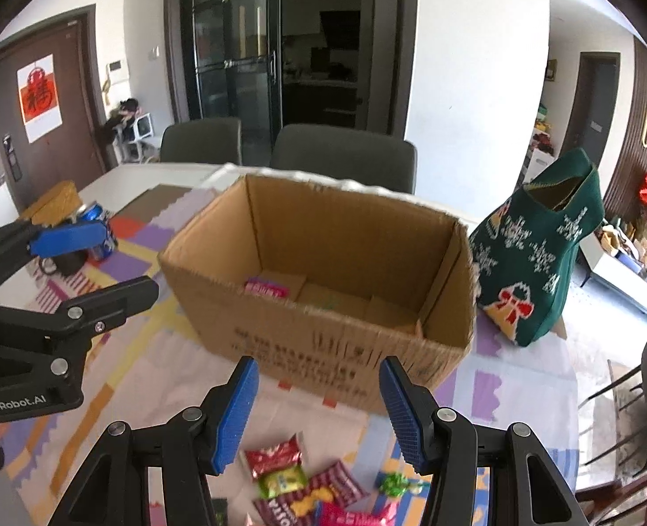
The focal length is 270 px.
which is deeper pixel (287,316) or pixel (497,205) pixel (497,205)
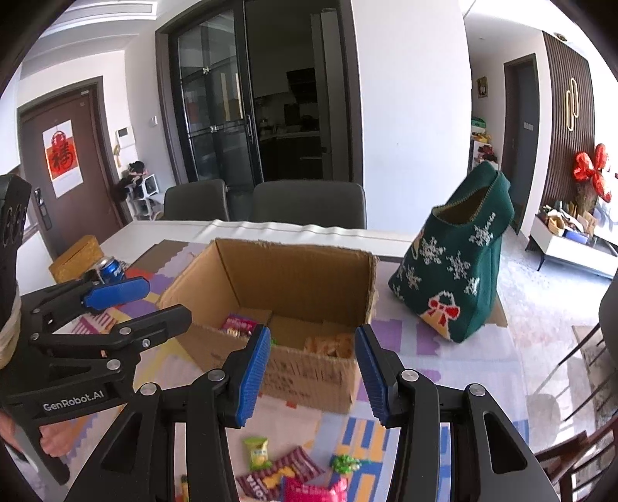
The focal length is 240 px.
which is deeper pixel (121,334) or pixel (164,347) pixel (164,347)
